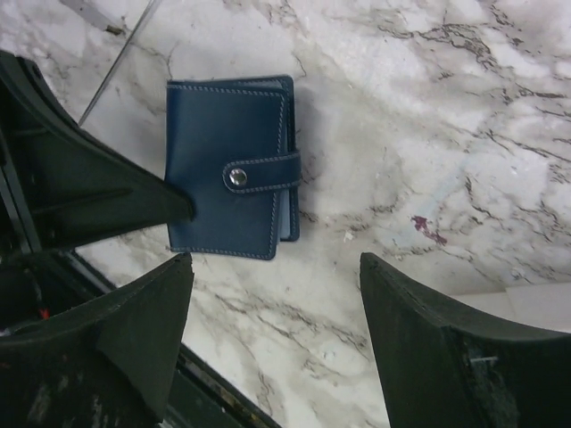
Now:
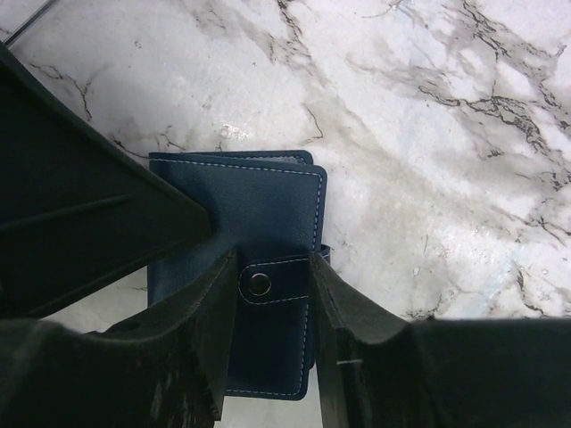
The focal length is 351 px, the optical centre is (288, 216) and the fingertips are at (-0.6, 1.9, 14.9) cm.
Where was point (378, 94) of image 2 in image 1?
[346, 37]
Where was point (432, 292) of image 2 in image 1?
[390, 193]
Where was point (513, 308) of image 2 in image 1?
[461, 208]
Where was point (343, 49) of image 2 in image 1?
[319, 6]
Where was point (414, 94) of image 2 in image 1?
[374, 33]
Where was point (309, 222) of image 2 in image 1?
[274, 131]
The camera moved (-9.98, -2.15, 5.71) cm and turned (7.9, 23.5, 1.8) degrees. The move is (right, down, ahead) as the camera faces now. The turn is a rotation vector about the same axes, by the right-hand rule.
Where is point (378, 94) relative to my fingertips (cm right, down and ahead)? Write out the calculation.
Match in image 1: (346, 37)
Lens distortion: small
With the camera's turn undone = (346, 37) rotated by (-7.9, -23.5, -1.8) degrees = (196, 93)
Disparity in x = 196 - 378 = -182 px
Pixels from centre = 196 - 288 = -92 px
Depth = (focal length * move right - pixels from centre * move ahead) / disparity = (351 * (-9.98) - (-92) * 5.71) / (-182) = (-3502.98 - (-525.32)) / (-182) = -2977.66 / (-182) = 16.4 cm
Right of the camera = (x - centre x) * depth / focal length = (378 - 288) * 16.4 / 351 = 4.2 cm
Down from the camera = (y - centre y) * depth / focal length = (94 - 216) * 16.4 / 351 = -5.7 cm
Offset = (right, down, depth) - fingertips = (4.2, -5.7, 16.4) - (-0.6, 1.9, 14.9) = (4.8, -7.6, 1.5) cm
Between the fingers? no
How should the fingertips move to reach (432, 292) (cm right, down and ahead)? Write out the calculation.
Match in image 1: (390, 193)
Lens distortion: small
With the camera's turn undone = (390, 193) rotated by (-7.9, -23.5, -1.8) degrees = (243, 241)
Disparity in x = 243 - 432 = -189 px
Pixels from centre = 243 - 288 = -45 px
Depth = (focal length * move right - pixels from centre * move ahead) / disparity = (351 * (-9.98) - (-45) * 5.71) / (-189) = (-3502.98 - (-256.95)) / (-189) = -3246.03 / (-189) = 17.2 cm
Right of the camera = (x - centre x) * depth / focal length = (432 - 288) * 17.2 / 351 = 7.1 cm
Down from the camera = (y - centre y) * depth / focal length = (292 - 216) * 17.2 / 351 = 3.7 cm
Offset = (right, down, depth) - fingertips = (7.1, 3.7, 17.2) - (-0.6, 1.9, 14.9) = (7.7, 1.8, 2.3) cm
Between the fingers? no
